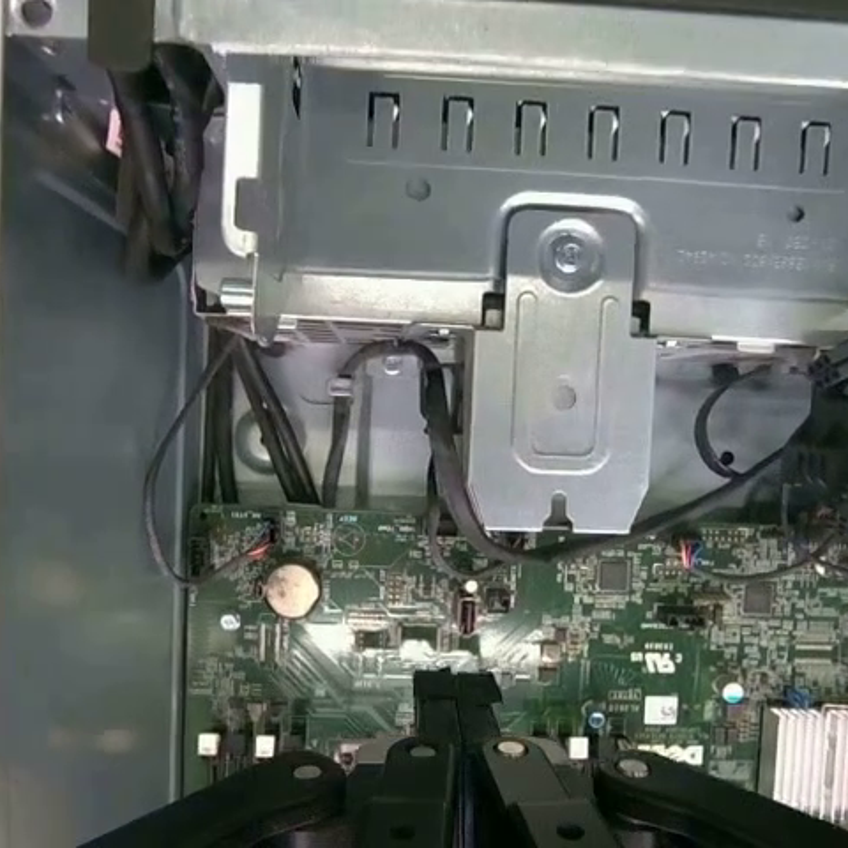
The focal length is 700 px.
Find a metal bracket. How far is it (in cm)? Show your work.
Position in the image: (562, 384)
Opposite edges: (556, 524), (567, 199)
Apparent size = sqrt((567 - 556)^2 + (524 - 199)^2) = 325 px
Real size: about 8.5 cm
Depth = focal length * real size / apparent size = 700 * 8.5 / 325 = 18.3 cm
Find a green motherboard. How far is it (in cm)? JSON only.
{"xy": [620, 643], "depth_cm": 27.3}
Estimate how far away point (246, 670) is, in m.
0.27
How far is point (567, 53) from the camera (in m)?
0.10
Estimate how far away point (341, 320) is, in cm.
19.1
